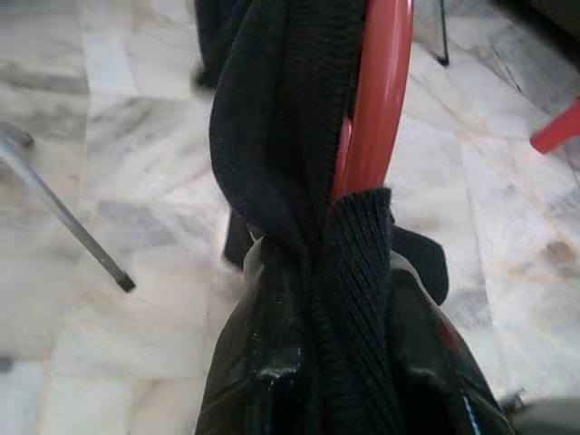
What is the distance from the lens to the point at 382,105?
65 mm

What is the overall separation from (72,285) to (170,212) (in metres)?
0.240

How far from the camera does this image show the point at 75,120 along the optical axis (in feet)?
2.979

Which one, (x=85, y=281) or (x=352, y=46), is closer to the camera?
(x=352, y=46)

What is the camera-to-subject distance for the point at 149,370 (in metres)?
0.679

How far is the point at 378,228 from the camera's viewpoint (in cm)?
6.4

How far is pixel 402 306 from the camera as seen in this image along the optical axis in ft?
0.201

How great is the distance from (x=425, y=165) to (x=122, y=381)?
33.25 inches

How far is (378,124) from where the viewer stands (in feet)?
0.213

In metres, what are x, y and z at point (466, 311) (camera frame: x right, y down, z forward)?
(0.387, 0.203, 0.812)

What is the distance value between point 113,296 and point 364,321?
77.4 cm

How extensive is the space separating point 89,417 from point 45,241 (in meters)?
0.366

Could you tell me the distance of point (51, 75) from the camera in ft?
3.155

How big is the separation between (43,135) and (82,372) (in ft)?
1.868

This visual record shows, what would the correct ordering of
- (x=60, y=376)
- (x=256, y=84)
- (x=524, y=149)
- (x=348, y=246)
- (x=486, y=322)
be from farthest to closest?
1. (x=524, y=149)
2. (x=486, y=322)
3. (x=60, y=376)
4. (x=256, y=84)
5. (x=348, y=246)

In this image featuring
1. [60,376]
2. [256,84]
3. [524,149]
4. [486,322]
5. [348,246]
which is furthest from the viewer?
[524,149]

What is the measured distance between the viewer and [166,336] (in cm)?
70.7

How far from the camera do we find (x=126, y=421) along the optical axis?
641 millimetres

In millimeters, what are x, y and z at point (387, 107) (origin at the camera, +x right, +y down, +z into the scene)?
(17, -20, 65)

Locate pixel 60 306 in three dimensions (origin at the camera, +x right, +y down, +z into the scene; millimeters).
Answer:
(-449, 169, 710)

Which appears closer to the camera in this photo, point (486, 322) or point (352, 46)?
point (352, 46)

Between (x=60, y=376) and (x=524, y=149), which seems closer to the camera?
(x=60, y=376)

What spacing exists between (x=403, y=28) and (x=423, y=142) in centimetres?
100.5
